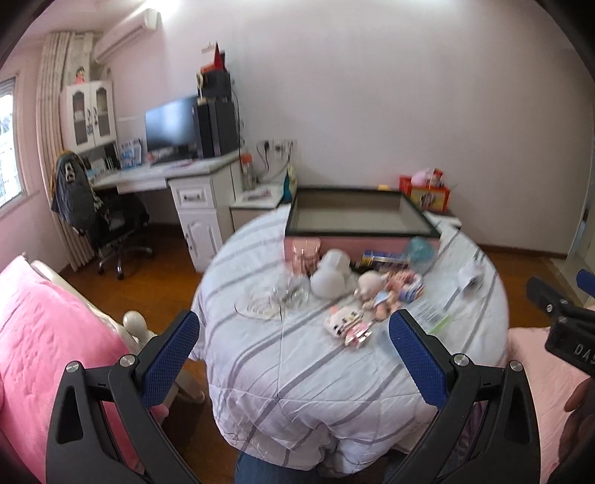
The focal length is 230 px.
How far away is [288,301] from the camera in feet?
1.025

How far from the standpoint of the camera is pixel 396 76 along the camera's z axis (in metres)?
1.093

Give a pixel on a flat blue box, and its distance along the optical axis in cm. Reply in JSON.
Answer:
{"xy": [383, 256], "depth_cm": 34.0}

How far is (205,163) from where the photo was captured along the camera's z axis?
1.187 metres

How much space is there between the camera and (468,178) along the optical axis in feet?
4.313

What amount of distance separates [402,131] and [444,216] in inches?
24.85

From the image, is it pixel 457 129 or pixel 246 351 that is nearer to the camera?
pixel 246 351

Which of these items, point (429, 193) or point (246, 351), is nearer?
point (246, 351)

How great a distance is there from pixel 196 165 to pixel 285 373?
4.063ft

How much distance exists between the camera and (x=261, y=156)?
5.100ft

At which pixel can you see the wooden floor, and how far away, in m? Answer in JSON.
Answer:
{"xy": [178, 268], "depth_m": 1.561}

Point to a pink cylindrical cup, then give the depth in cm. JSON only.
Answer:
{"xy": [305, 253], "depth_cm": 34.0}

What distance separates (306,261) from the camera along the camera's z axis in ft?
1.142

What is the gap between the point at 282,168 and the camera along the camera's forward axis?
1.573 metres

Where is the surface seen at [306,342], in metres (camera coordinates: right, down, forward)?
(0.017, 0.115, 0.252)

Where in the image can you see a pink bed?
(40, 335)

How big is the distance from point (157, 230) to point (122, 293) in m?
0.929

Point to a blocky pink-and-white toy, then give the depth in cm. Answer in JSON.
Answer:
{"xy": [345, 324], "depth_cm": 27.0}

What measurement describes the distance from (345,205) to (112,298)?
167.5 cm

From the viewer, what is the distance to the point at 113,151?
1.665 metres

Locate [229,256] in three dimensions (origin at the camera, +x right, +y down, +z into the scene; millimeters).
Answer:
(-116, 21, 415)

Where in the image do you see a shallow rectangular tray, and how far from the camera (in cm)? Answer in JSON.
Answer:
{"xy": [360, 216], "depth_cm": 53.2}

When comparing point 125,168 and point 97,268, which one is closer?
point 97,268
